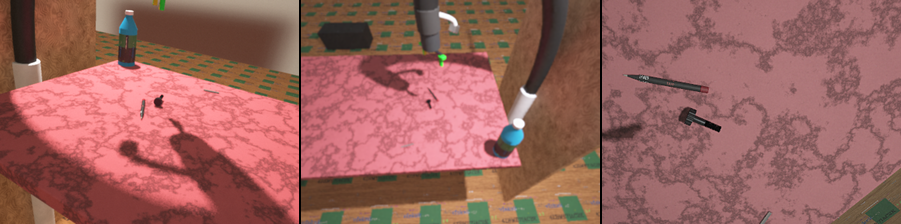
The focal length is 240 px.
- Which is the more distant of the pen at x=669, y=83 and the surface at x=889, y=206?
- The surface at x=889, y=206.
- From where this photo was taken, how far away is the bolt at x=700, y=121?
- 31.6 cm.
- Does the surface at x=711, y=153 or the surface at x=634, y=60 sit farther from the camera?
- The surface at x=711, y=153.
- What distance is there between the pen at x=669, y=83 and the bolt at x=700, y=121?
- 6.4 cm.
- Tell me the distance between the camera and the surface at x=836, y=69.
- 33.9 cm.
- Is distance camera to the surface at x=653, y=163 smaller than 20 cm? Return a boolean.
- False
- I want to know how far the surface at x=885, y=36 is from the camera.
- 33.4 cm.
